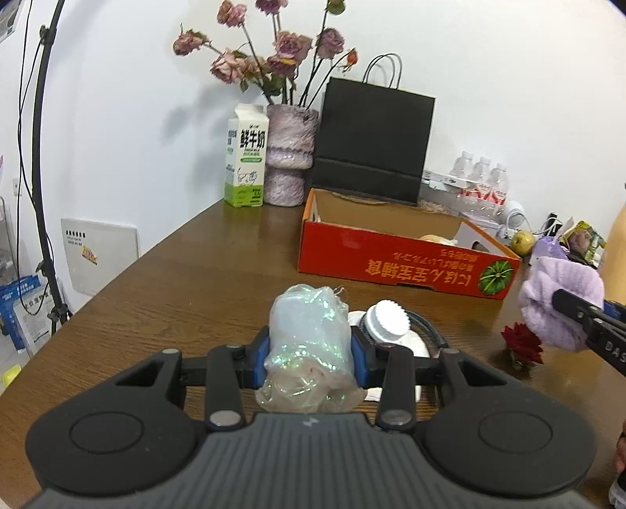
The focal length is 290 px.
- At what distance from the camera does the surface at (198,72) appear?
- roughly 0.660 m
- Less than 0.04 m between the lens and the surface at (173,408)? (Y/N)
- N
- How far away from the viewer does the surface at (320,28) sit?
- roughly 0.600 m
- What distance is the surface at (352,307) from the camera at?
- roughly 0.321 m
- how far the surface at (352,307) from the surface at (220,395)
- roughly 0.263 m
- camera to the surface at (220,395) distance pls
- roughly 0.069 m
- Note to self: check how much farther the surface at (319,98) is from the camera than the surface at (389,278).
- roughly 0.301 m
